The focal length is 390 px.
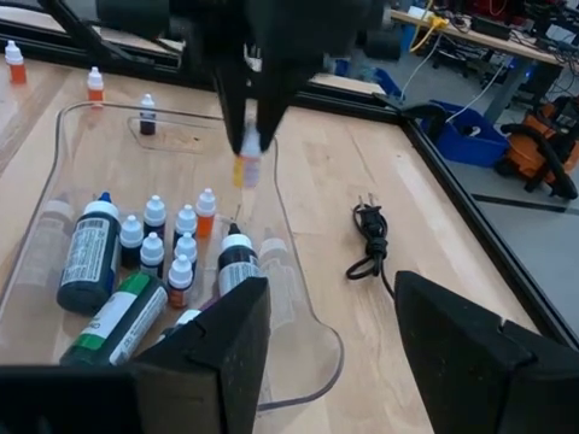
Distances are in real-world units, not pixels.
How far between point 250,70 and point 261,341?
0.199 m

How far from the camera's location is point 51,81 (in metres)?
0.509

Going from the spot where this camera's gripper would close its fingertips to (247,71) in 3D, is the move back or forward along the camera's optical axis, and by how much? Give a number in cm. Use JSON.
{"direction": "forward", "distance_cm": 13.3}

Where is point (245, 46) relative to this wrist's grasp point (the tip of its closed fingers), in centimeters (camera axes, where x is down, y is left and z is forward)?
(-12.2, 3.9, 12.6)

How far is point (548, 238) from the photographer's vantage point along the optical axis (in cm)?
218.9

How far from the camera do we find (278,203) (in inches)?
17.30

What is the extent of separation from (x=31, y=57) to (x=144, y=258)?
16.33 inches

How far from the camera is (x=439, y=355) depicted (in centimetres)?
7.9

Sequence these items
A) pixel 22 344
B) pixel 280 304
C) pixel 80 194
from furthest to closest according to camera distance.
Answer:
1. pixel 80 194
2. pixel 280 304
3. pixel 22 344

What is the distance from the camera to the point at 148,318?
0.266 metres

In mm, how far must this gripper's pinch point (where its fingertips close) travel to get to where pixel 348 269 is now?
286

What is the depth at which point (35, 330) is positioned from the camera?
0.868 ft

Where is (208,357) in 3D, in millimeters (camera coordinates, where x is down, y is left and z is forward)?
(22, 13, 60)

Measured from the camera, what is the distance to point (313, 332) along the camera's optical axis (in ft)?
1.056

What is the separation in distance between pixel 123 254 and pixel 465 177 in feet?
8.339

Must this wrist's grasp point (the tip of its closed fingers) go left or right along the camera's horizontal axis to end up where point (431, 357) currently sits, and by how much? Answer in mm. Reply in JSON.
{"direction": "right", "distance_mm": 18}

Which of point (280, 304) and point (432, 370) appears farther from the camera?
point (280, 304)

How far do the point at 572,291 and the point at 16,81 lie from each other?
2270 millimetres

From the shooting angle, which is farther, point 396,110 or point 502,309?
point 396,110

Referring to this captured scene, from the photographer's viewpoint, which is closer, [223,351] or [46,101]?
[223,351]

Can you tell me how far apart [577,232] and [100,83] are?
2736mm

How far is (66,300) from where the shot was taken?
27.1cm

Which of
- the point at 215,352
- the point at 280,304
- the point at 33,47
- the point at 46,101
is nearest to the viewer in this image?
the point at 215,352

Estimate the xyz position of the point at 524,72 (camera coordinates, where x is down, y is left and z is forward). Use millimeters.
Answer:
(-1046, -1703, 2793)

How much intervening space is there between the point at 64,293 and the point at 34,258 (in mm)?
62

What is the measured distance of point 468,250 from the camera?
0.467 meters

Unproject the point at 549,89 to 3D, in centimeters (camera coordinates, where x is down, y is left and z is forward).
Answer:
(-114.9, -234.8, 346.8)
